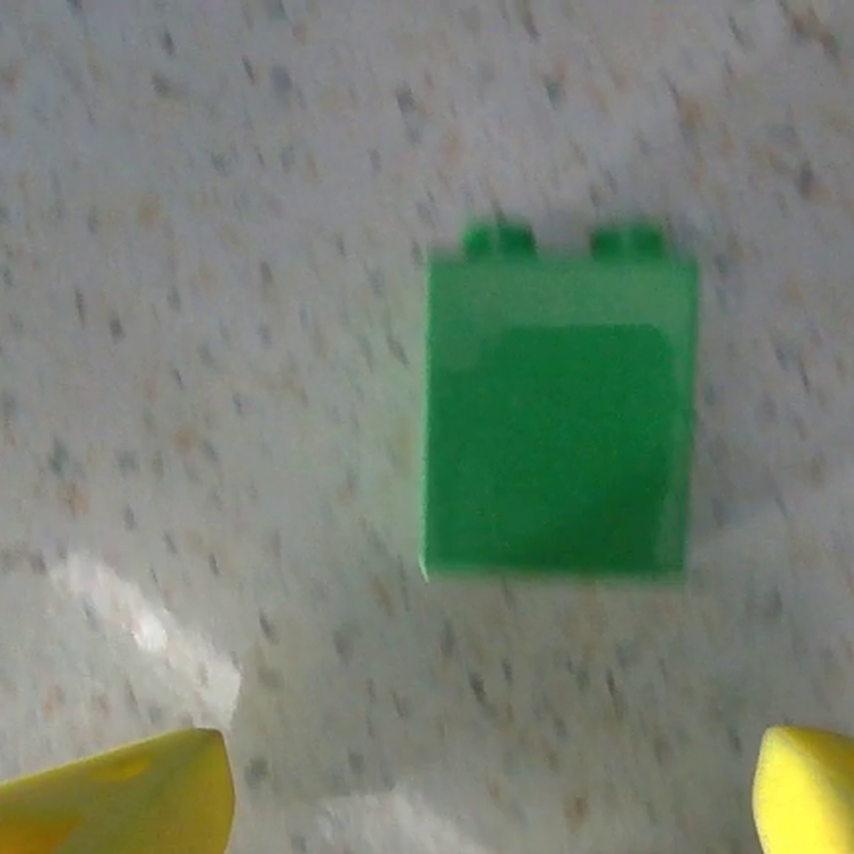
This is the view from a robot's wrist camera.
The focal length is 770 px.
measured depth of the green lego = 4 inches
